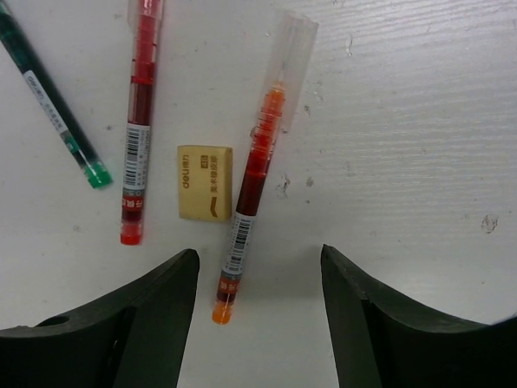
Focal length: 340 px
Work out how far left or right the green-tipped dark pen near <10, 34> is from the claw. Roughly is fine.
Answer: Just about 110 millimeters to the left.
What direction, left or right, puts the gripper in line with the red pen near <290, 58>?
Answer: I'd say right.
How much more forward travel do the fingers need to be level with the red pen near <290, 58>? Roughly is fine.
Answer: Looks like 57 millimeters.
